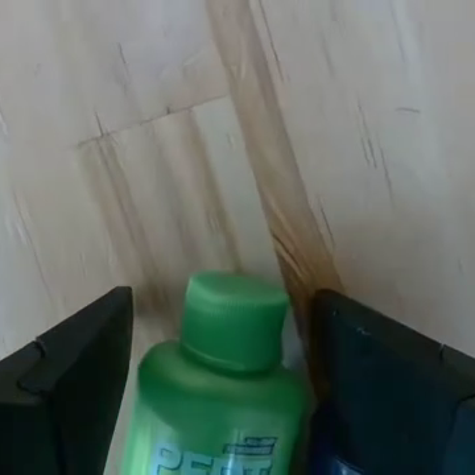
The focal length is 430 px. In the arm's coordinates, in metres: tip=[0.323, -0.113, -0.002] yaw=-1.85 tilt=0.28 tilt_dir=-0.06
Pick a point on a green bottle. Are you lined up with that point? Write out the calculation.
Green bottle: pixel (224, 376)
Spot straight below the gripper: (224, 316)
Error right in the picture: about 0.000 m
Error up in the picture: about -0.006 m
Picture right, in the arm's axes = (cos(yaw), sin(yaw)) = (cos(-1.85), sin(-1.85)) = (-0.276, -0.961)
Picture up, in the arm's axes = (-sin(yaw), cos(yaw)) = (0.961, -0.276)
Move = error right * picture right + error up * picture up = 0.000 * (-0.276, -0.961) + (-0.006) * (0.961, -0.276) = (-0.006, 0.002) m
Target = tip + move = (0.323, -0.113) + (-0.006, 0.002) = (0.317, -0.111) m
Distance to move = sqrt((-0.006)^2 + 0.002^2) = 0.006 m
Lined up (within 0.02 m)? 0.006 < 0.02, so yes
